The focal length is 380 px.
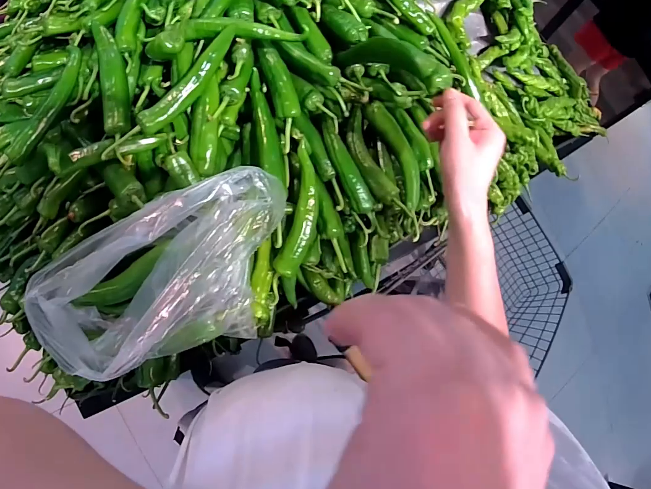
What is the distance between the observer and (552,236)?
6.420ft

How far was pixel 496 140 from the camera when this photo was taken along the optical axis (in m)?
0.352

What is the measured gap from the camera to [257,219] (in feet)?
1.108

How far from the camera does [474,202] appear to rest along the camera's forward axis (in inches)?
14.37

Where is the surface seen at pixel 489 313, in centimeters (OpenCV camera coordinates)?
(18.6, 6.9, 39.2)

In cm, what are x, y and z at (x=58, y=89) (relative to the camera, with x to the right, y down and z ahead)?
(-31.4, -20.8, 35.8)

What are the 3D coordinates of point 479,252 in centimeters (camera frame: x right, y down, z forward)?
(16.4, 0.5, 37.9)

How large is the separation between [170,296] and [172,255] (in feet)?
0.198

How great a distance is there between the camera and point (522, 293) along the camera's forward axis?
1259 millimetres

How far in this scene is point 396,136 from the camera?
0.552 metres

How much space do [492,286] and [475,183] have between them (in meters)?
0.115

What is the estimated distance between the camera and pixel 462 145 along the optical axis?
1.136ft

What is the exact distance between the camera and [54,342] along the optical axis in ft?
0.792

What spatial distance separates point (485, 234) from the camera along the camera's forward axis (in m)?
0.378
